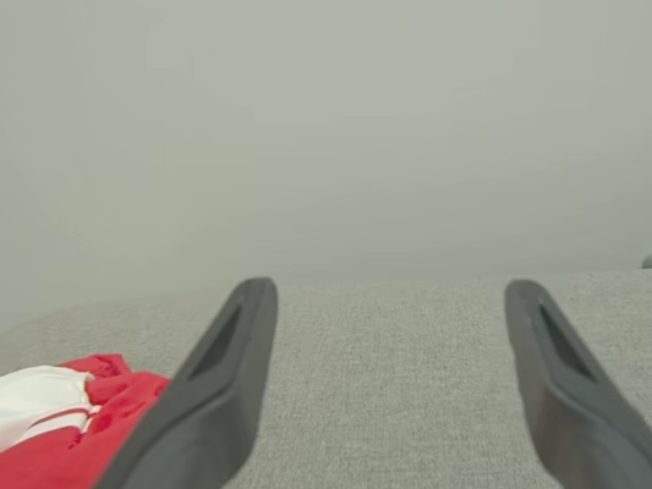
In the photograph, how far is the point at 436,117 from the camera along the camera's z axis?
0.65 m

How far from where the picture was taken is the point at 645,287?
0.38m

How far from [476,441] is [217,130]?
20.82 inches

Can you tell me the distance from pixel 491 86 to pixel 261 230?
322 millimetres

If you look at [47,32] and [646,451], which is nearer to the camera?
[646,451]

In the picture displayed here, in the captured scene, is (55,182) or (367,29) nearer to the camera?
(367,29)

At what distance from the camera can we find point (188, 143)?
72.0cm

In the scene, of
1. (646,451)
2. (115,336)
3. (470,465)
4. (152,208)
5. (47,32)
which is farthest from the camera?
(152,208)

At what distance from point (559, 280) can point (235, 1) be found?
1.463 ft

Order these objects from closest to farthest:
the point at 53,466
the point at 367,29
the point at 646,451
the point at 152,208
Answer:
the point at 646,451 → the point at 53,466 → the point at 367,29 → the point at 152,208

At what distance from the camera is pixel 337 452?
27.7 centimetres

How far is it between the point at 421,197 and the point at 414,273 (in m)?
0.10

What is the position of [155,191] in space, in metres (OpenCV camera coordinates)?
(-0.201, -0.063, 0.754)

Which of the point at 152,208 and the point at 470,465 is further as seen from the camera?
the point at 152,208

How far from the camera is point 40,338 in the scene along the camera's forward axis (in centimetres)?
46.2

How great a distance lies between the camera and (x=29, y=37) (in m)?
0.70

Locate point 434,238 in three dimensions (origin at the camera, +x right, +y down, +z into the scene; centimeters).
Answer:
(13.3, -0.6, 71.4)

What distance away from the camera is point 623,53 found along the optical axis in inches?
23.18

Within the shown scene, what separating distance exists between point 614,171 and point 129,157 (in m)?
0.56

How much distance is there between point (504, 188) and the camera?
2.204 ft

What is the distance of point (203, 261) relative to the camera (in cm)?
78.5

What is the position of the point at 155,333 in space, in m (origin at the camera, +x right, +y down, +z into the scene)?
(-0.114, 0.062, 0.427)

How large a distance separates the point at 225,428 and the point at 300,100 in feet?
2.03
